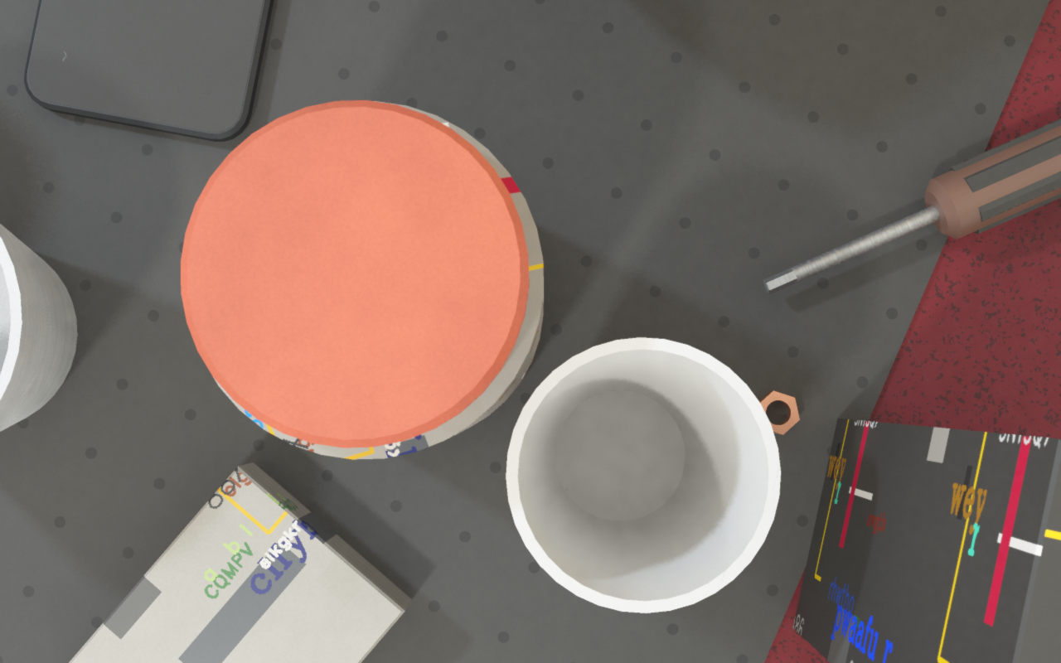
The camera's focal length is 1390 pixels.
Prompt: The cup seen at (643, 475): less than 30 cm from camera?
Response: no

Prompt: Find the depth of the nut seen at (790, 408). A rough figure will do. Reply in plain English.
Response: Its depth is about 46 cm.

Prompt: depth of the jar seen at (363, 279)
A rough figure will do. Reply in plain English.
Response: Depth: 32 cm.

Prompt: What's nearer the camera in this picture, the point at (1051, 490) or the point at (969, 519)? Reply in plain English.
Response: The point at (1051, 490), I think.

Prompt: Figure out the depth difference between the point at (644, 418) and the closer point at (215, 273)
A rough figure will do. Reply in plain English.
Response: Something like 14 cm.

Prompt: Is the distance from the camera to the point at (858, 488) smaller than the distance from the camera to the point at (1036, 586)?
Response: no

Prompt: the depth at the point at (287, 505)? A rough figure will do. Reply in plain English.
Response: Depth: 44 cm.

